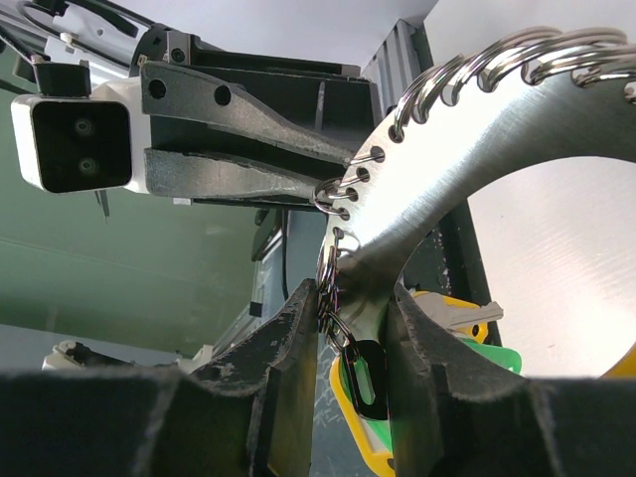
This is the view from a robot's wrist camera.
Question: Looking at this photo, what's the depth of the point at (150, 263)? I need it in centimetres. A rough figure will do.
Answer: 201

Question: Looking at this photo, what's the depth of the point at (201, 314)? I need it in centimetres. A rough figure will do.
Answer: 219

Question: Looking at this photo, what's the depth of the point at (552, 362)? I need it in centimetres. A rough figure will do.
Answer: 27

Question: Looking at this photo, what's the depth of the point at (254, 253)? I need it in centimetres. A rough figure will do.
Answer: 96

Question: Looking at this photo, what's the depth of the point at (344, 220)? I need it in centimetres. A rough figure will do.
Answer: 12

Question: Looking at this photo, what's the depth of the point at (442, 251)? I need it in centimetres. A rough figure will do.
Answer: 40

